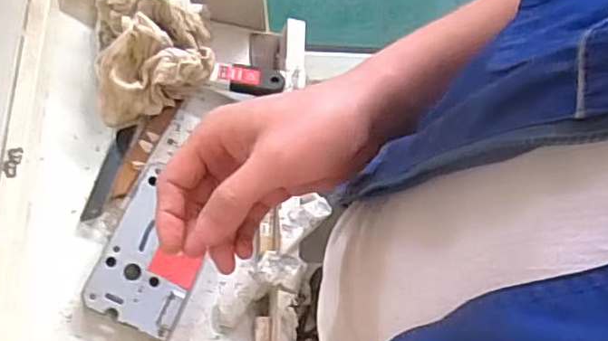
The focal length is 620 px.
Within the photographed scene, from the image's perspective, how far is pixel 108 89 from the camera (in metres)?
0.52

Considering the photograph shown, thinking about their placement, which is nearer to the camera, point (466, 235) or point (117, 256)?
point (466, 235)

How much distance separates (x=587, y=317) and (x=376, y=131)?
0.19m

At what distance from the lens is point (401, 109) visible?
0.37 meters

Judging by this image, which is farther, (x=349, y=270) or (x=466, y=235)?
(x=349, y=270)

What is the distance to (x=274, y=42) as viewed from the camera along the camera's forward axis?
649 mm

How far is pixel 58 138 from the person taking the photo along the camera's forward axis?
1.756ft

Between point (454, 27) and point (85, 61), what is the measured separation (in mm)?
341

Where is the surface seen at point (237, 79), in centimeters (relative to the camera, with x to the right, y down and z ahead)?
(-6.4, -8.2, 59.5)

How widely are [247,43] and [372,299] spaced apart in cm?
36.3

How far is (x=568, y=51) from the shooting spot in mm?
241

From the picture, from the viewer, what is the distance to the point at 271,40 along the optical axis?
2.130 feet

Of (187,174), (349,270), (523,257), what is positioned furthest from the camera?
(349,270)

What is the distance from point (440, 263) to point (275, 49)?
0.40 m

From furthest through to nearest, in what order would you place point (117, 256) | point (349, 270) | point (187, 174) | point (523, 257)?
point (117, 256)
point (349, 270)
point (187, 174)
point (523, 257)

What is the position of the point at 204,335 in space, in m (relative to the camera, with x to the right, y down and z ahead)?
(-0.087, 0.142, 0.512)

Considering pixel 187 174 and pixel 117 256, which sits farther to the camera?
pixel 117 256

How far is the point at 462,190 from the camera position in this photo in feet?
0.96

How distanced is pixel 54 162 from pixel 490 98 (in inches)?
15.36

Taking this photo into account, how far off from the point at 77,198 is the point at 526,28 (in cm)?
38.5

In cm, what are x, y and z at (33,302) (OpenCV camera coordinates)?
(-21.7, 10.6, 47.4)

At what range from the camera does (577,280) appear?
0.720ft

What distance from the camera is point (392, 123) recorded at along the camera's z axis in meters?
0.38
